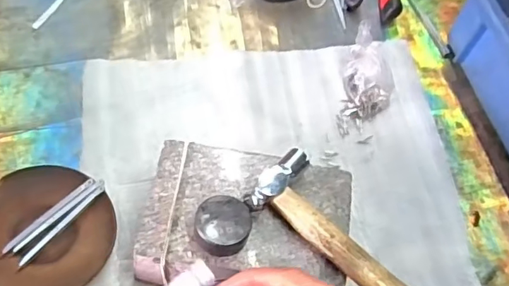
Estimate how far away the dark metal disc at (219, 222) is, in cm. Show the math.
Edges: (221, 195), (221, 257)
Real size ≈ 4.3 cm
Size in the image = 257 - 195 = 62 px
Focal length ≈ 500 px
Depth = focal length × real size / size in the image = 500 × 4.3 / 62 = 34.7 cm
